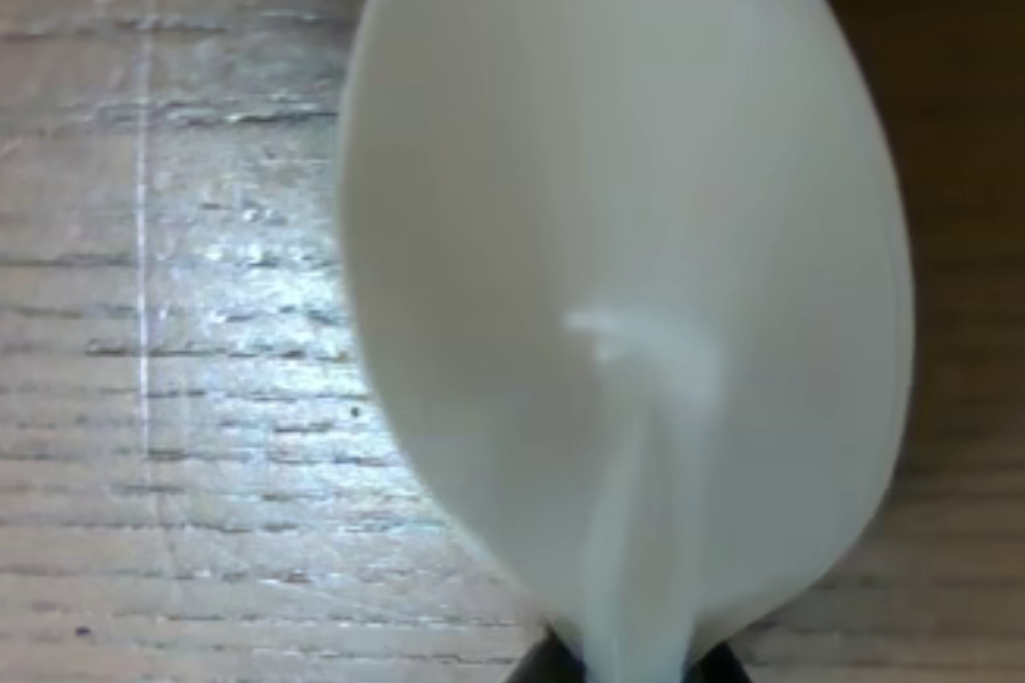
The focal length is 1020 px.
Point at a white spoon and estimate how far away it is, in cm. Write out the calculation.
Position in the image: (628, 267)
Endpoints: (399, 440), (900, 225)
Size in the image = sqrt((900 - 399)^2 + (440 - 225)^2) = 545 px
True size: about 4.3 cm
Depth = focal length * true size / size in the image = 1020 * 4.3 / 545 = 8.0 cm
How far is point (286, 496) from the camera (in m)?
0.090
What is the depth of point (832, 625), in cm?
9.5
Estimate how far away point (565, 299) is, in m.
0.078
